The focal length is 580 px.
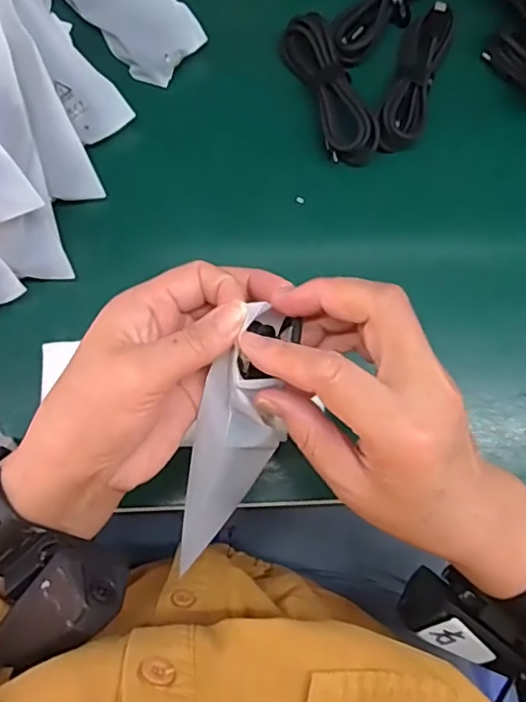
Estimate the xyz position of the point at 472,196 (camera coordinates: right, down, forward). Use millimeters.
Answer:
(150, -111, 418)

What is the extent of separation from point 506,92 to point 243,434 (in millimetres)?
325

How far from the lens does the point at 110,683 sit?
0.215 metres

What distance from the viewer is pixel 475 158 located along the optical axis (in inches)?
16.43

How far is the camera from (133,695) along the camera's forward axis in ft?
0.681

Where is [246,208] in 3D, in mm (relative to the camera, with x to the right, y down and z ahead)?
(-13, -104, 423)

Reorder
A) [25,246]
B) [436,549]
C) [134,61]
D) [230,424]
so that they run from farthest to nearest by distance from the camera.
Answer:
1. [134,61]
2. [25,246]
3. [230,424]
4. [436,549]

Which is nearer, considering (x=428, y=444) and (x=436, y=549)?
(x=428, y=444)

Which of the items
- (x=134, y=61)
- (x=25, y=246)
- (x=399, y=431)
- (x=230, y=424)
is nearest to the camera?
(x=399, y=431)

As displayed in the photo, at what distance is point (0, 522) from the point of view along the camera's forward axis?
246 millimetres

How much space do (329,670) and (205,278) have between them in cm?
17.4

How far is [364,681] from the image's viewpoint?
0.728ft

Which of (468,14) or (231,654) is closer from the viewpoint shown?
(231,654)

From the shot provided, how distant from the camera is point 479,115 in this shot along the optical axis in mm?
419

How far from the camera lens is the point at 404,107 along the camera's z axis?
16.18 inches

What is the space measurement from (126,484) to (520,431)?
25.8 centimetres

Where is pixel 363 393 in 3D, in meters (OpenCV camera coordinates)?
(0.039, 0.017, 0.228)

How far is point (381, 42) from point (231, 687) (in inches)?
16.79

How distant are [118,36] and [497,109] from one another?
0.915 ft

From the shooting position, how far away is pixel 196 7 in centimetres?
42.5

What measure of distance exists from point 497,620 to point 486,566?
0.175 feet

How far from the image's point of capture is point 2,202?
1.132ft

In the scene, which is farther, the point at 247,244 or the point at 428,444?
the point at 247,244
